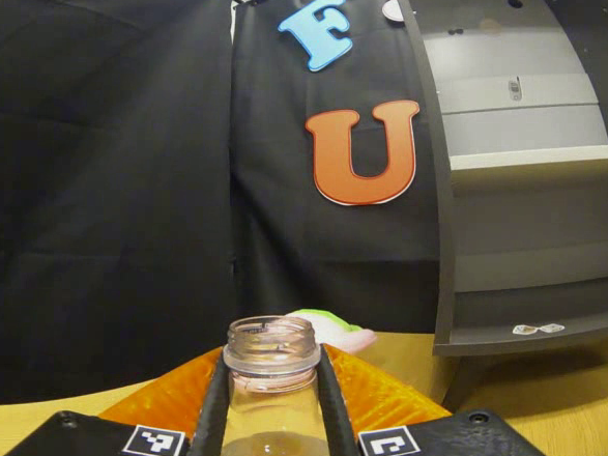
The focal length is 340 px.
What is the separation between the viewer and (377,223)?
2.399ft

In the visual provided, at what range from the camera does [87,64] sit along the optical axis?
606 millimetres

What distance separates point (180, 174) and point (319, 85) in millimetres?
467

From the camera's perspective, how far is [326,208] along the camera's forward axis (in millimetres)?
791

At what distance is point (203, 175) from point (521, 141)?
0.76 meters

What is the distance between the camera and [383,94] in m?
0.74

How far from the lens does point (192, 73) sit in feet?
2.74

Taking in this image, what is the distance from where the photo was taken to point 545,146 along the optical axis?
1.407 feet

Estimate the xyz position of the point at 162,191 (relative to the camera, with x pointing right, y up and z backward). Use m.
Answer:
(-0.359, 0.101, -0.782)

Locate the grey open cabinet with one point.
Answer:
(556, 147)

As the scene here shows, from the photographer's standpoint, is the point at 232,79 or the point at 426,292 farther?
the point at 232,79

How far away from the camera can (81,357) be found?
62.3 cm

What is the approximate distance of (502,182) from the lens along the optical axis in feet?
1.18

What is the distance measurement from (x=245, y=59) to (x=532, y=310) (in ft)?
3.50

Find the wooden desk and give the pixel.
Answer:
(556,415)

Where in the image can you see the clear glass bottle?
(273, 436)

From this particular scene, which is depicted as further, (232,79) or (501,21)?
(232,79)

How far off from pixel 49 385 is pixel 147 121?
0.82 metres

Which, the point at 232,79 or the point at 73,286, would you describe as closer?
the point at 73,286

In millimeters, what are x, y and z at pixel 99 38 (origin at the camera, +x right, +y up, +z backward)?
(-533, 554, -613)
